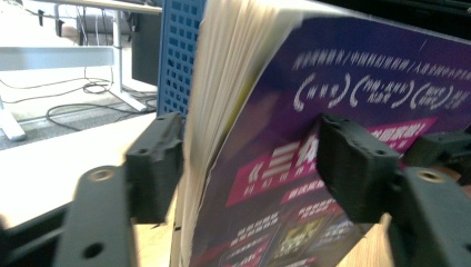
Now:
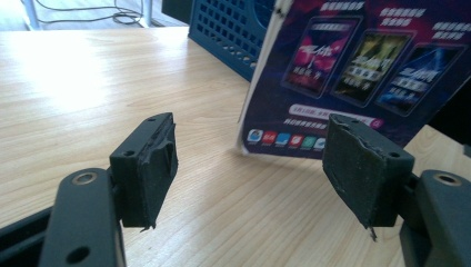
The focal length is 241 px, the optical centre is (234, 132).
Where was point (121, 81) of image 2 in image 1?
hidden
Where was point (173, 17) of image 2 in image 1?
[143, 81]
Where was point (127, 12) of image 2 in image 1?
[97, 82]
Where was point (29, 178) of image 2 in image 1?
out of view
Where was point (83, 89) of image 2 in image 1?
hidden
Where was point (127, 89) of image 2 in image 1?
hidden
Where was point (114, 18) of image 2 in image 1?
[85, 89]
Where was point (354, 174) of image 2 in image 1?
on the gripper
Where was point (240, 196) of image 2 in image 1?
out of view
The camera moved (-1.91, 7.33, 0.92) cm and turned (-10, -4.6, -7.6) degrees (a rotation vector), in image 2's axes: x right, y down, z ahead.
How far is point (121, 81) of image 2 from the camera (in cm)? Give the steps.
Same point in image 1: hidden, so can't triangulate
Depth ≈ 31.1 cm
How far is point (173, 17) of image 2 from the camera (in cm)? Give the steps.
Same point in image 1: (143, 81)
Lens distortion: small
Without the rotation = (143, 81) rotated by (10, 4.6, 7.6) degrees = (170, 26)
Disparity in y = 26 − 17 = 9 px, too small to triangulate
Depth ≈ 194.5 cm
